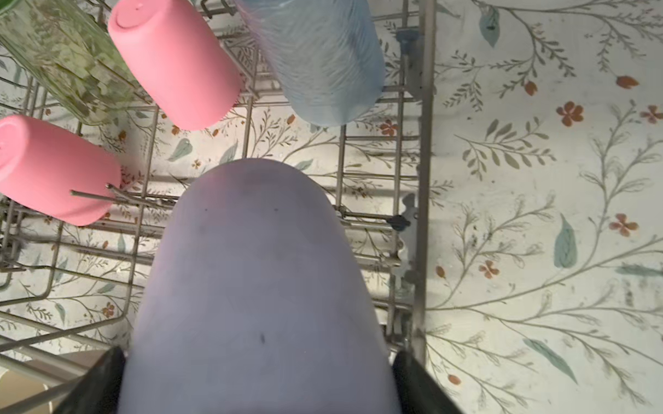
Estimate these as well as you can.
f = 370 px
which one closer to camera, the spot at pixel x=259, y=147 or the spot at pixel x=207, y=55? Answer: The spot at pixel x=207, y=55 sits closer.
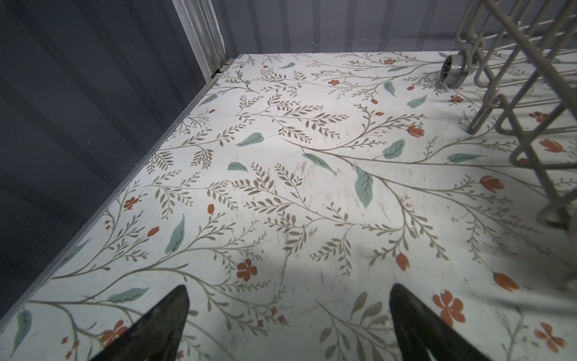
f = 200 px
which one closer to camera, the spot at pixel x=389, y=162 or the spot at pixel x=215, y=276? Answer: The spot at pixel x=215, y=276 sits closer.
